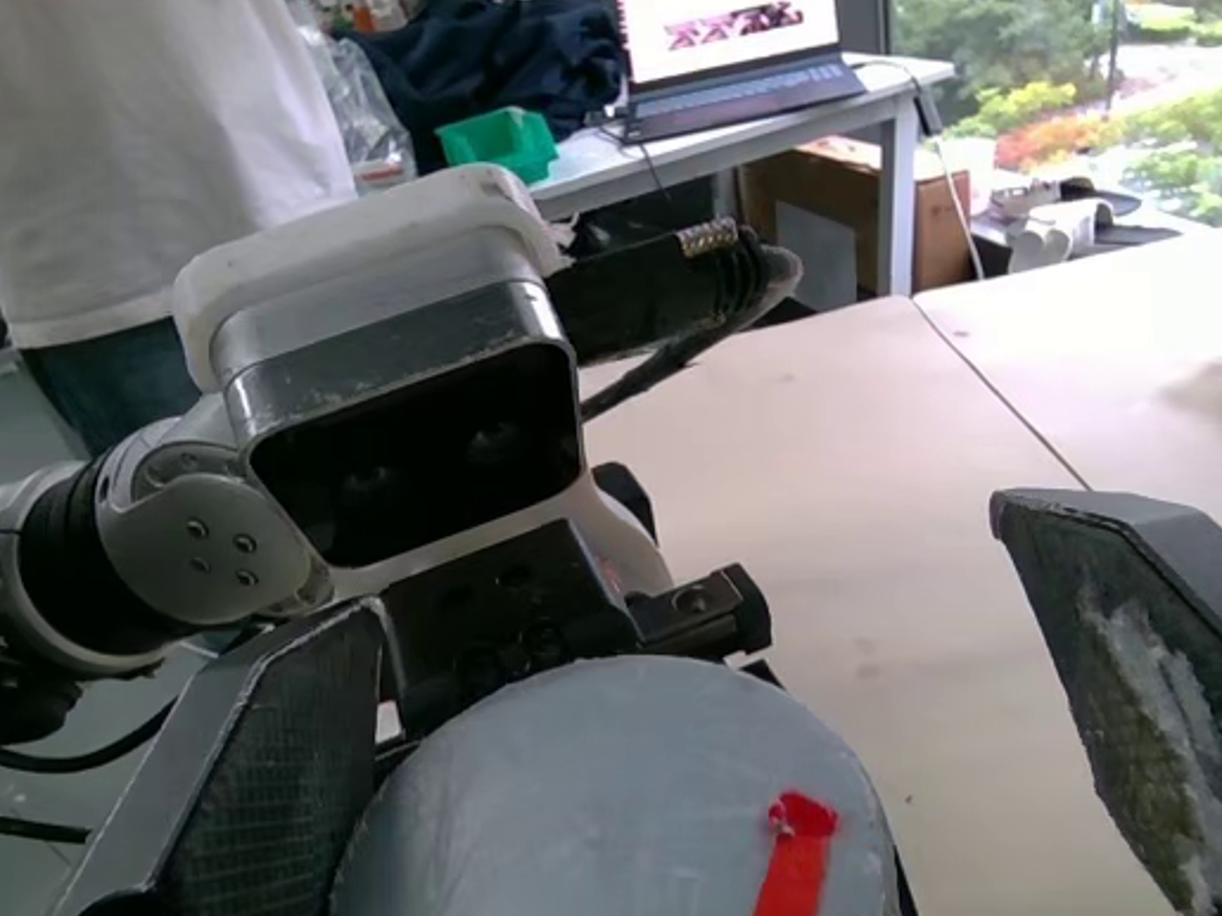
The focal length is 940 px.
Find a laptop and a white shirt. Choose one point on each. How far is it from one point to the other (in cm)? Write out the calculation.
Laptop: at (729, 48), depth ≈ 126.4 cm
White shirt: at (129, 119), depth ≈ 87.9 cm
Difference across the image ≈ 67.7 cm
Depth difference = 126.4 - 87.9 = 38.5 cm
Straight-line distance = sqrt(difference across the image^2 + depth difference^2) = sqrt(67.7^2 + 38.5^2) = 77.9 cm
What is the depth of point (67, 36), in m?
0.851
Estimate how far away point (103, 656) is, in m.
0.256
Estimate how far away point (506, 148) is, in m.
1.209
